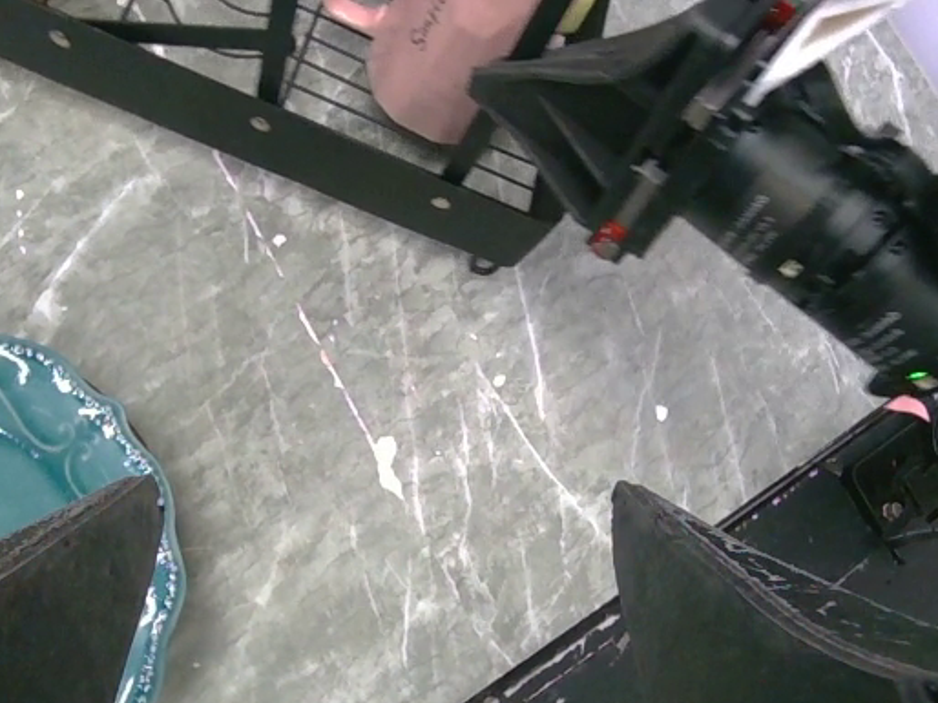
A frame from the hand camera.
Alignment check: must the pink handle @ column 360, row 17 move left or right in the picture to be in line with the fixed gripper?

right

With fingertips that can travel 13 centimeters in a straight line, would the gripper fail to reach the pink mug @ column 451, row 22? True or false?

True

